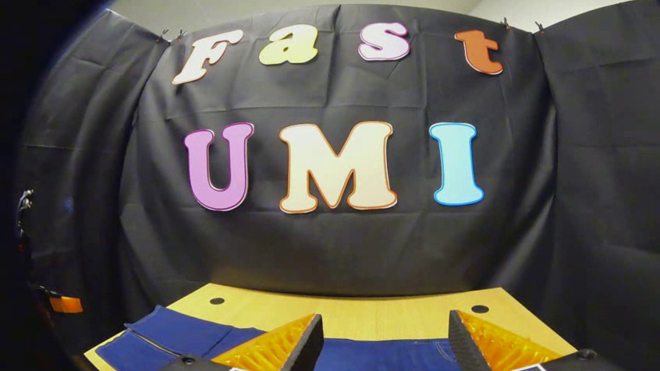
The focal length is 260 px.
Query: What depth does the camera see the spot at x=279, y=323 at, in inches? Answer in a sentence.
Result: The camera is 20.6 in from the spot at x=279, y=323.
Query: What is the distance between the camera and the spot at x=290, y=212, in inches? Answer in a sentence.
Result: It's about 26.9 in away.
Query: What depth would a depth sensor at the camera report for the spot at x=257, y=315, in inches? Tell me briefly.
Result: 22.2 in or so.
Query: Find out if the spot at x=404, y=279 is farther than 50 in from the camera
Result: No
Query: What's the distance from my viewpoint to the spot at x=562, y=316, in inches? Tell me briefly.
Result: 17.1 in, roughly.
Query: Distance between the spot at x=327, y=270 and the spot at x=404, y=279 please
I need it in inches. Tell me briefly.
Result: Just about 8.9 in.
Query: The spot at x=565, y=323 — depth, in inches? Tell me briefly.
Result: Around 16.2 in.
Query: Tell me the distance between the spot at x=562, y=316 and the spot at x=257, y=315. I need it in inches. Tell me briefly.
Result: Around 38.9 in, point to point.
